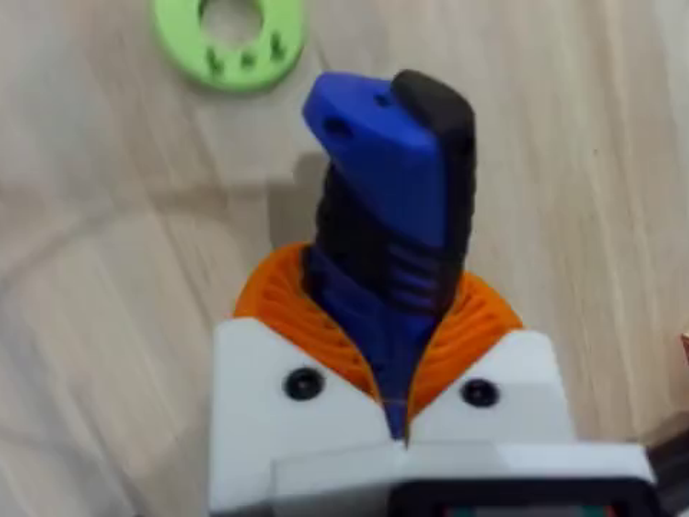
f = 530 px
What's the camera depth reading for the spot at x=260, y=241?
Answer:
Somewhere near 370 mm.
What distance separates the blue screwdriver seen at x=385, y=216 from the camera?
Answer:
Roughly 153 mm.
what is distance between the spot at x=49, y=335 and the blue screwdriver seen at x=385, y=216
Answer:
The distance is about 285 mm.
How far from the camera would you say the spot at x=302, y=162 is?
Answer:
It's 370 mm away.
Which is the more faraway one, the spot at x=388, y=61 or the spot at x=638, y=473?
Answer:
Looks like the spot at x=388, y=61.
Please report the distance between the lens and the spot at x=429, y=244.
Answer:
It's roughly 157 mm from the lens.
How far back from the lens is the spot at x=15, y=122?
Answer:
Its depth is about 332 mm.
